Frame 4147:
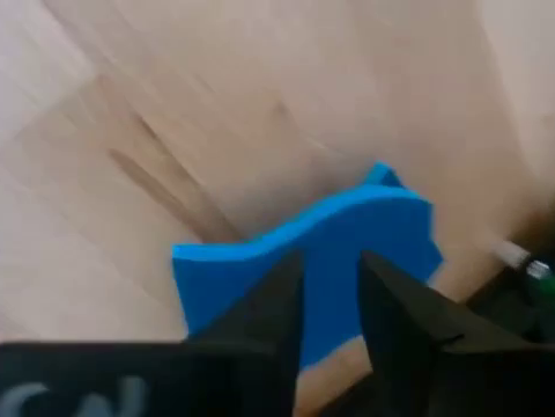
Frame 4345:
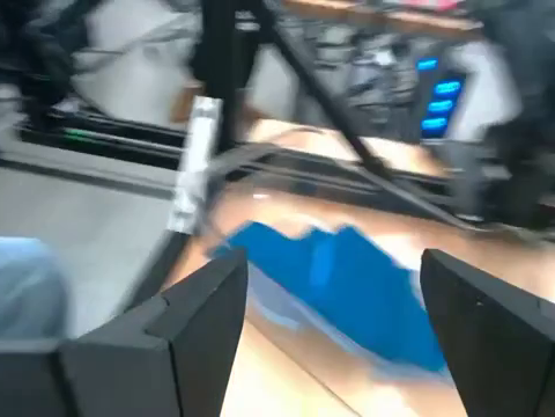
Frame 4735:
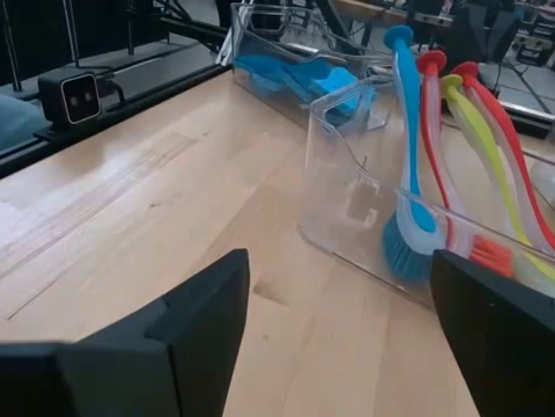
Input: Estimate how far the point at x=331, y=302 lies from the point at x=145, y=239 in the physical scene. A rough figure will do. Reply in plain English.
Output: The distance separating the point at x=145, y=239 and the point at x=331, y=302 is roughly 134 mm.
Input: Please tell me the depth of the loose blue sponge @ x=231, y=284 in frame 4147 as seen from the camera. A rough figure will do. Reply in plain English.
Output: The picture puts the loose blue sponge @ x=231, y=284 in frame 4147 at a depth of 146 mm.
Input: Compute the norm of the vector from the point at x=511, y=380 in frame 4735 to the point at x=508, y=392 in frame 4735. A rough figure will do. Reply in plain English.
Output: Measured in 3D, the distance from the point at x=511, y=380 in frame 4735 to the point at x=508, y=392 in frame 4735 is 3 mm.
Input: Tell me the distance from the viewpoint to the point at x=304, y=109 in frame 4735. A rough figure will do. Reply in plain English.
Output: The z-distance from the camera to the point at x=304, y=109 in frame 4735 is 476 mm.
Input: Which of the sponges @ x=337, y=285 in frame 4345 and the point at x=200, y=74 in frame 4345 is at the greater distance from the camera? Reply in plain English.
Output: Of the sponges @ x=337, y=285 in frame 4345 and the point at x=200, y=74 in frame 4345, the one with the larger depth is the point at x=200, y=74 in frame 4345.
